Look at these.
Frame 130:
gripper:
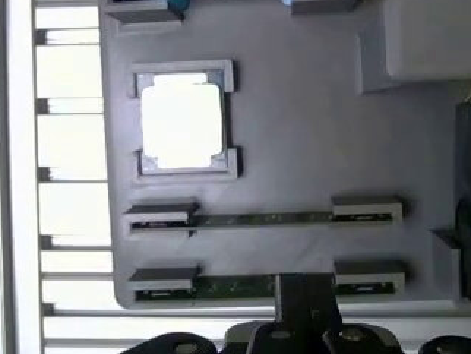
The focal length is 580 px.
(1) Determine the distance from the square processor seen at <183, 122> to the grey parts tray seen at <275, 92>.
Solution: approximately 5.2 centimeters
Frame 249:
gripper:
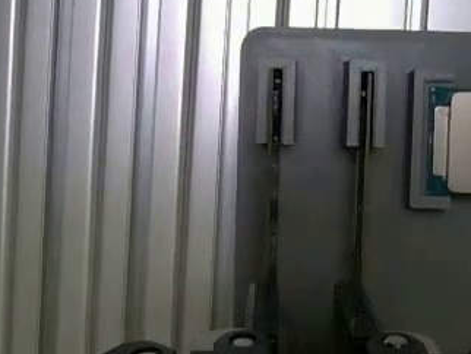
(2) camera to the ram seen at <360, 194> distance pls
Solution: approximately 24.2 centimeters
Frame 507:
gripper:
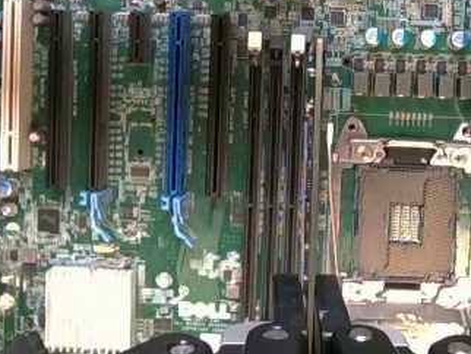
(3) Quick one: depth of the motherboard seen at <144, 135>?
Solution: approximately 29.6 centimeters
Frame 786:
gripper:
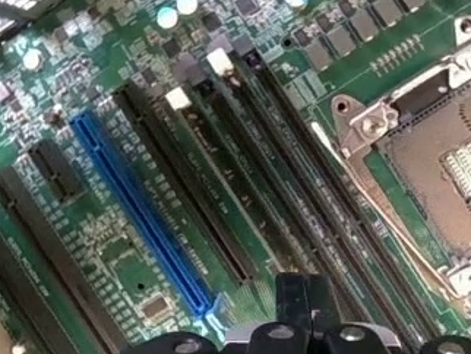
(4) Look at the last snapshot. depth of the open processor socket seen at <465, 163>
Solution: approximately 21.9 centimeters
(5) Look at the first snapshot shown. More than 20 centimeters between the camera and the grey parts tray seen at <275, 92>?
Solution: yes
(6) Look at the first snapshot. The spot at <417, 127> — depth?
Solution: approximately 30.6 centimeters
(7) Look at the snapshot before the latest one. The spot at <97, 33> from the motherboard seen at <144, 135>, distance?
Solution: approximately 5.6 centimeters
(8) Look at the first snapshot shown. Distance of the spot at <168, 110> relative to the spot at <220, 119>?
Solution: approximately 2.8 centimeters
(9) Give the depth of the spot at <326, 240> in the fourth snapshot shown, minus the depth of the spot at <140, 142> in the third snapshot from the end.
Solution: -3.9 centimeters
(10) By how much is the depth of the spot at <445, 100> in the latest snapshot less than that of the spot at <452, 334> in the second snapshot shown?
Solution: 3.9 centimeters
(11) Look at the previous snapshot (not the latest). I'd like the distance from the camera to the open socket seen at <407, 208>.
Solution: approximately 28.6 centimeters
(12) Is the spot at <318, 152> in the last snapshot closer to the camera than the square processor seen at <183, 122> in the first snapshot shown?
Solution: yes
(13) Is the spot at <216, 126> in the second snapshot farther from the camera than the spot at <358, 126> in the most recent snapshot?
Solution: yes
